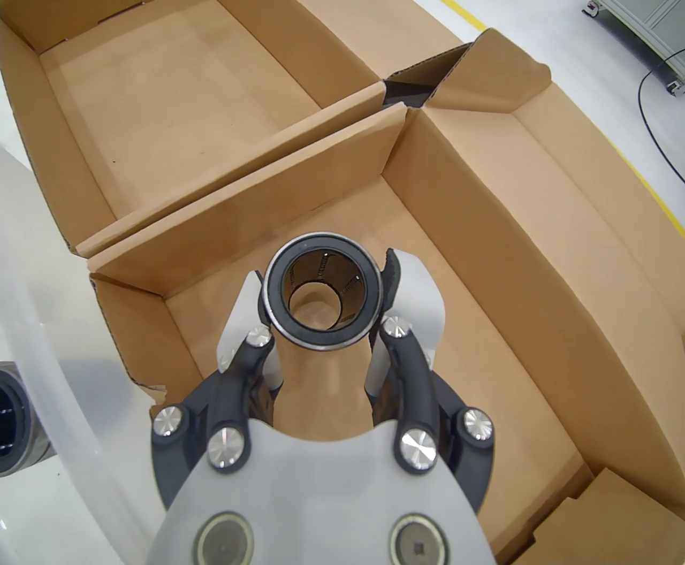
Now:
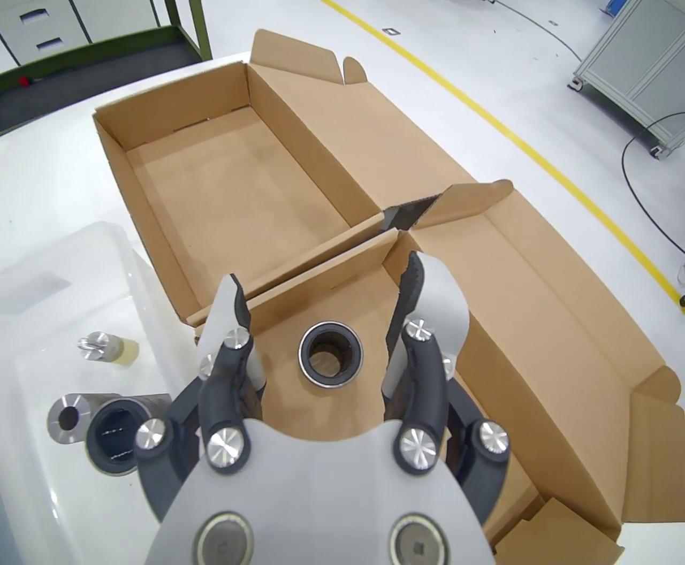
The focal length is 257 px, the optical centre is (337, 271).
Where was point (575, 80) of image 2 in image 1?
[590, 4]
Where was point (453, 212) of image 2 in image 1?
[481, 94]
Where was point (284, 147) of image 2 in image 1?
[243, 28]
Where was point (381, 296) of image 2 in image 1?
[385, 215]
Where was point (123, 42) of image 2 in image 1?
out of view
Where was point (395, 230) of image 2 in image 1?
[402, 106]
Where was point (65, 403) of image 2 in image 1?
out of view
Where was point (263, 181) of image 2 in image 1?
[212, 70]
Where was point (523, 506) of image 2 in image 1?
[565, 479]
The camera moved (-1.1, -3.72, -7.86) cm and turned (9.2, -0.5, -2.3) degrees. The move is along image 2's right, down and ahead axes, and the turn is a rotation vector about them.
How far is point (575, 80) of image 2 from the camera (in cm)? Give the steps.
Same point in image 1: (590, 4)
Lens distortion: too large to triangulate
Depth by eye ≈ 183.1 cm
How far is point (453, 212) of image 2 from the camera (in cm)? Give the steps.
Same point in image 1: (481, 94)
Lens distortion: too large to triangulate
Depth by eye ≈ 29.9 cm
